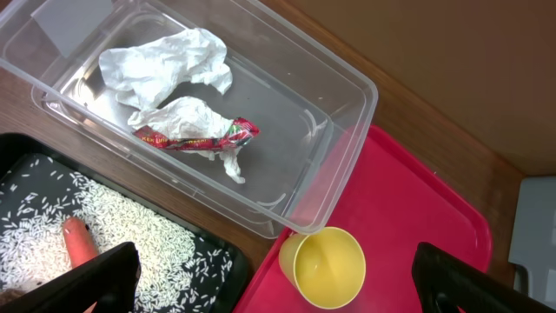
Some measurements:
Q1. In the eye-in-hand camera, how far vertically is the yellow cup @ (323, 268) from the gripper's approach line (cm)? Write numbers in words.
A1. Down eighteen centimetres

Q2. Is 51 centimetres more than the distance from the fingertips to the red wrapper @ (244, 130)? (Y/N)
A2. Y

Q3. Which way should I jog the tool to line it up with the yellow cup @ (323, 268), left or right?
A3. Right

